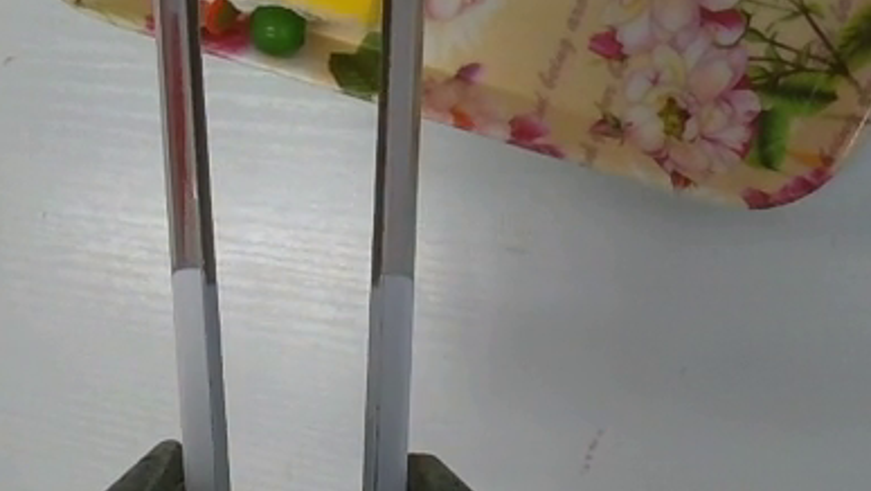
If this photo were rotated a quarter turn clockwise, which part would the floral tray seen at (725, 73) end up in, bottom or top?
Bottom
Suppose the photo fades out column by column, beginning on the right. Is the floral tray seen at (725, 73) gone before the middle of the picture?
Yes
